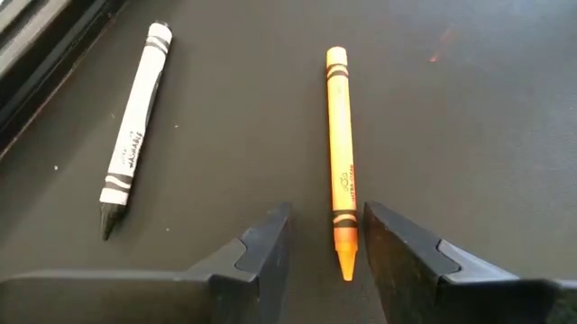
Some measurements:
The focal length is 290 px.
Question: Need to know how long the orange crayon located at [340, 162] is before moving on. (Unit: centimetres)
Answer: 9

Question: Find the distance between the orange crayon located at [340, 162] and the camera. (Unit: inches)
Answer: 4

